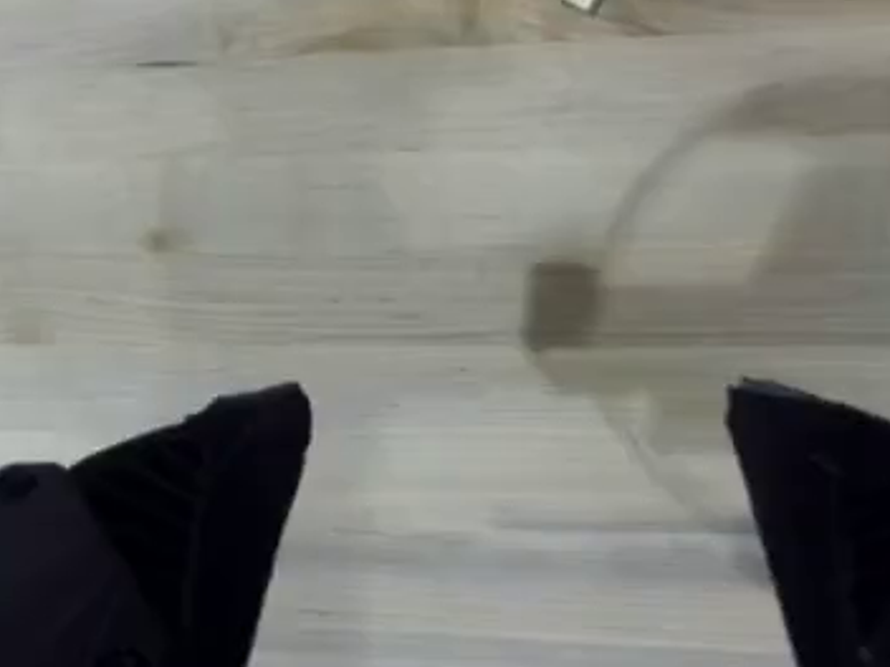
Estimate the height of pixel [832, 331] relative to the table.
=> It's 0.0 inches up.
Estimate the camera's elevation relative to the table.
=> The camera is at 16.7 inches.
